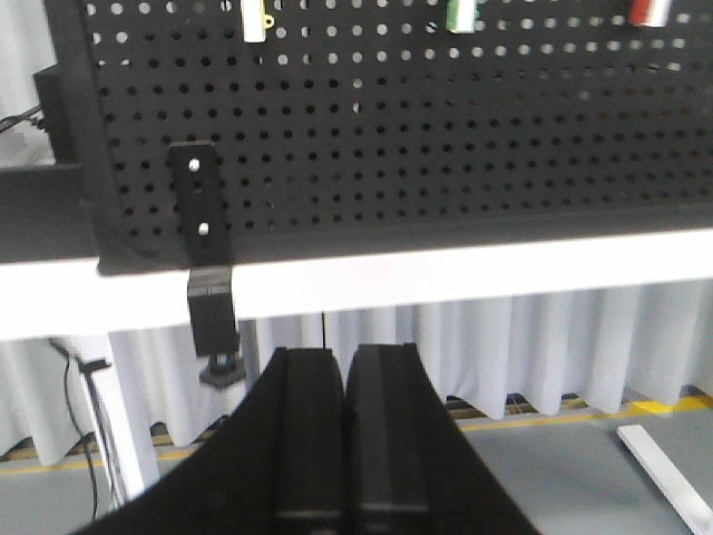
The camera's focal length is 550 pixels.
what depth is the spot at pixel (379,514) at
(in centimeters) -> 7.2 cm
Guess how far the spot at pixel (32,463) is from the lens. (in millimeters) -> 1331 mm
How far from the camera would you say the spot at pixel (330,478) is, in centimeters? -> 7.8 cm
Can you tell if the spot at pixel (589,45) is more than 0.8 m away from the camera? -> Nope
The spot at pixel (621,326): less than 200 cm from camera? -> Yep
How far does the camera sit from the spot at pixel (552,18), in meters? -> 0.362 m
